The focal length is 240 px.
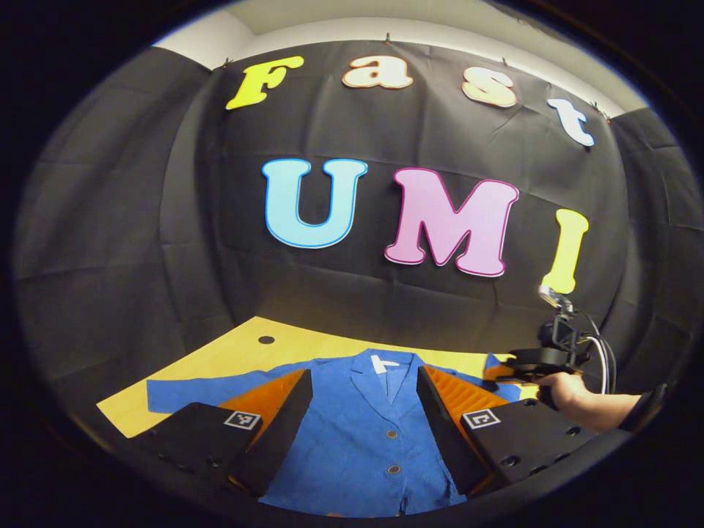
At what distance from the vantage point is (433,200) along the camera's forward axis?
580 millimetres

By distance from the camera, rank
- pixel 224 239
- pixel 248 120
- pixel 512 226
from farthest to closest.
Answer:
pixel 224 239 > pixel 248 120 > pixel 512 226

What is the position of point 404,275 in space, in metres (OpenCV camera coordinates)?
(0.153, 0.038, 0.672)

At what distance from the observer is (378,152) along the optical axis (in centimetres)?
59.1

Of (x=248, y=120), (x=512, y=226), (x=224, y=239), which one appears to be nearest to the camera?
(x=512, y=226)

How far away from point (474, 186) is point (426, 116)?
0.269 metres

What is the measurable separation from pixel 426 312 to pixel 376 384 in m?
0.300

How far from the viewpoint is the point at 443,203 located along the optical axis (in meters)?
0.573

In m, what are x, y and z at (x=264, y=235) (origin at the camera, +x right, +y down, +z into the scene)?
(-0.296, -0.111, 0.746)

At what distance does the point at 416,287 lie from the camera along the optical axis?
67.1 cm

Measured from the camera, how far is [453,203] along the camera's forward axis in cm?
56.9

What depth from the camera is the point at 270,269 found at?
2.576ft

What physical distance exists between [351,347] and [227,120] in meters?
1.054

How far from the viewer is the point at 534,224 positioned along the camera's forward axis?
0.505 meters

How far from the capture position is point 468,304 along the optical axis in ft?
2.081

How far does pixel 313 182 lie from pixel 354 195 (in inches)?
5.39

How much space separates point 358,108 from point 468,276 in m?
0.657

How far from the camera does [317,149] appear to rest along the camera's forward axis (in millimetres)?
626

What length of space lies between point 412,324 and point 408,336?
0.060m

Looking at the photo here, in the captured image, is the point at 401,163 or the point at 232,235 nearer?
the point at 401,163

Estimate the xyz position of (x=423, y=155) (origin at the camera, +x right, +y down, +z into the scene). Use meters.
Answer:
(0.192, -0.340, 0.556)

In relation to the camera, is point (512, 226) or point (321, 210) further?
point (321, 210)
